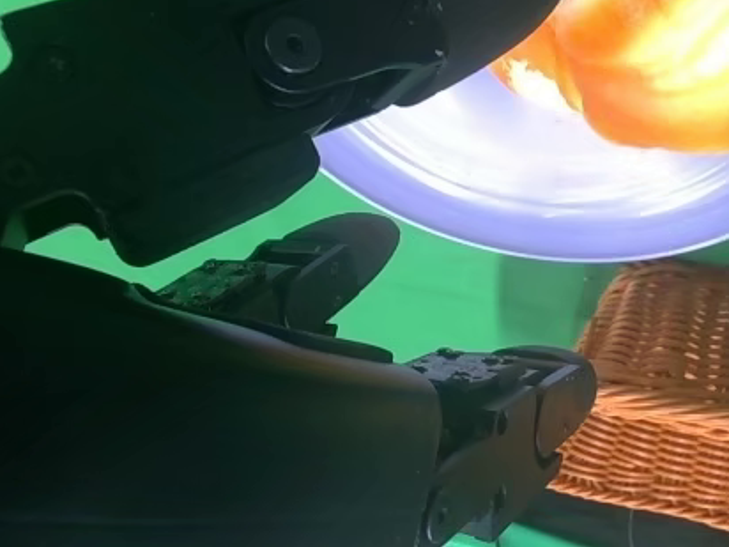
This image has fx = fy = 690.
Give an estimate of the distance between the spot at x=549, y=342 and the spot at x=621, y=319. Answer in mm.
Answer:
144 mm or so.
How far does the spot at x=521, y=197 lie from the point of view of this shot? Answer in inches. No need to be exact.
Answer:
Approximately 11 in.
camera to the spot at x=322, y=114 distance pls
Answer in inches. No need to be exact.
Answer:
About 3 in from the camera.
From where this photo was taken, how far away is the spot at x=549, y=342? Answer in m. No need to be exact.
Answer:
It's roughly 0.43 m from the lens.
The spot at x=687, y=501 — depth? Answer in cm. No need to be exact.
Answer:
The spot at x=687, y=501 sits about 39 cm away.
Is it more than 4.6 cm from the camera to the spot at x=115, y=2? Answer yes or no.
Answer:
yes
